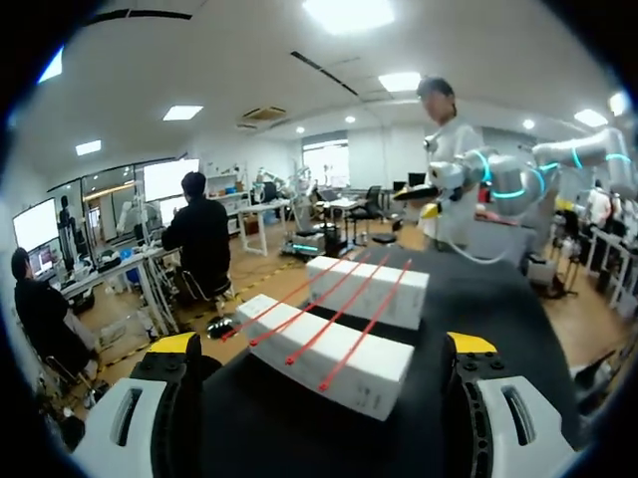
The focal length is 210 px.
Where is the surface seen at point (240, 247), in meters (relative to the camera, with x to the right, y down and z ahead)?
(-1.538, 0.023, 3.709)

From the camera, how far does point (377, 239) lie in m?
2.387

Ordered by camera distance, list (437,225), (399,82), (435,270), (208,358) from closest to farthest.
(435,270)
(208,358)
(437,225)
(399,82)

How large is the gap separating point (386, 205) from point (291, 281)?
335.9 cm

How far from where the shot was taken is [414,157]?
421.3cm

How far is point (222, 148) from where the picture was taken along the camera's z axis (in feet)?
13.162

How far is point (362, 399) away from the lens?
216mm

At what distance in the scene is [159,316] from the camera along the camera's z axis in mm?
1295

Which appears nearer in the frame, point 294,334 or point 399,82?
point 294,334

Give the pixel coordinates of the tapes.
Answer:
(369, 328)

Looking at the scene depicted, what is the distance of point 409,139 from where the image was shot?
4105mm

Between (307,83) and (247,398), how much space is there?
339.1cm

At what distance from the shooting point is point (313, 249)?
2.837 m

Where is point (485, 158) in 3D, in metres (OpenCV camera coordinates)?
(0.461, -0.249, 0.431)

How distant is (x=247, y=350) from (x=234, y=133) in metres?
5.135

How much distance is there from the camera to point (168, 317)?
145.0 cm

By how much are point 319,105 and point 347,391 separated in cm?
426.4

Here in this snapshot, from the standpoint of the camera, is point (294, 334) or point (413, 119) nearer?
point (294, 334)
